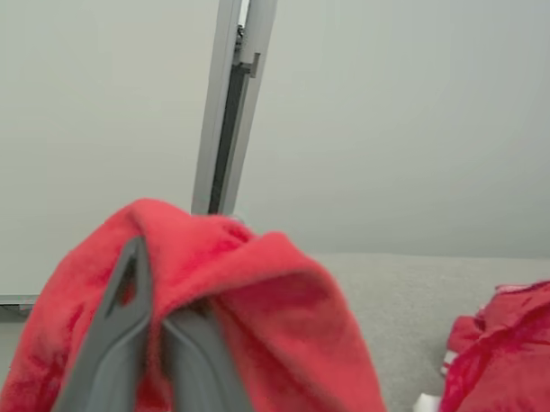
Operator: Compare the depth of the spot at pixel (352,248) and the spot at pixel (410,368); which is closer to the camera?
Robot: the spot at pixel (410,368)
Operator: At what distance from the camera does the spot at pixel (234,195) appear, in inches?
Robot: 29.1 in
Operator: How much is the distance from the spot at pixel (487,407) to the spot at pixel (365,1), in inches?
Robot: 22.5 in
Operator: Distance, the spot at pixel (352,248) to the spot at pixel (410,368), in inches?
Robot: 21.8 in
Operator: In this photo, does the spot at pixel (478,130) lie less than 75 in from the point the shot was taken from? (yes/no)
Robot: yes
Operator: Is the spot at pixel (365,1) or the spot at pixel (327,193) the nearer one?
Robot: the spot at pixel (365,1)
